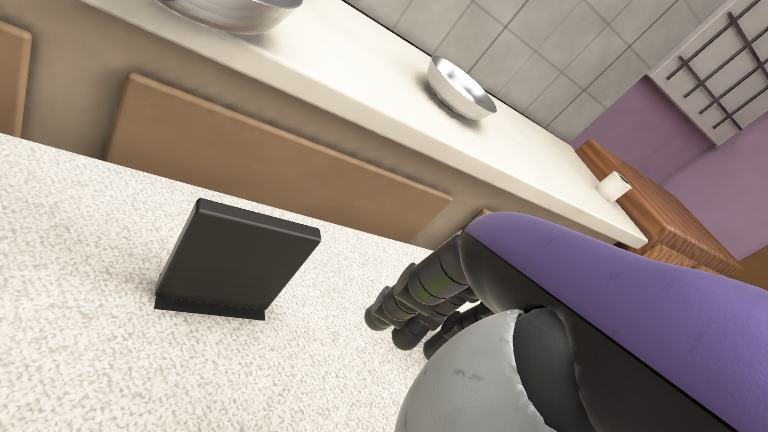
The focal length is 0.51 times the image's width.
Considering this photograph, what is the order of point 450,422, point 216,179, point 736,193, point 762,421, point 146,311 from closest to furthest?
point 762,421 < point 450,422 < point 146,311 < point 216,179 < point 736,193

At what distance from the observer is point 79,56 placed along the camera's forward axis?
68.9 centimetres

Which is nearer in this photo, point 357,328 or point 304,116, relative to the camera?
point 357,328

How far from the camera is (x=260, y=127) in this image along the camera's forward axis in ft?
2.76

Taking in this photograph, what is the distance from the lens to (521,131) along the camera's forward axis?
59.19 inches

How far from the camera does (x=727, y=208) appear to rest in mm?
2788

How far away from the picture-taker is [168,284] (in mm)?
495

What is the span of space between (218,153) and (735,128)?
11.040 feet

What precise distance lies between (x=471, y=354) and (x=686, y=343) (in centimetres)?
5.7

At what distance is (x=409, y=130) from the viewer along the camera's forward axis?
0.90 meters

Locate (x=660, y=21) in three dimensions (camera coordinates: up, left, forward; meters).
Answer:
(0.757, -1.076, 1.568)

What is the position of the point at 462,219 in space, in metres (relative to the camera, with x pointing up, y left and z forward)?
(-0.011, -0.248, 1.275)

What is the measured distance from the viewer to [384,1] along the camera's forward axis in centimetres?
128.5

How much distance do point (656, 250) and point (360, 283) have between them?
1.42 meters

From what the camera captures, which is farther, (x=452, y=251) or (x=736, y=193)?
(x=736, y=193)

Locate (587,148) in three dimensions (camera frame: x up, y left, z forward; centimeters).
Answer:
(31.0, -93.4, 184.9)

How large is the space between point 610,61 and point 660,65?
0.82 m

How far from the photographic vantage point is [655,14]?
1540 mm

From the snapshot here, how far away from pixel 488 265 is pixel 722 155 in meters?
3.64

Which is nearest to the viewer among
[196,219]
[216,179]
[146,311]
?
[196,219]

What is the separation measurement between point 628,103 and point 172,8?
264.0 cm

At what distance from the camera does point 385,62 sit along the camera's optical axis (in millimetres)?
1074

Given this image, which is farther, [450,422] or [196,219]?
[196,219]
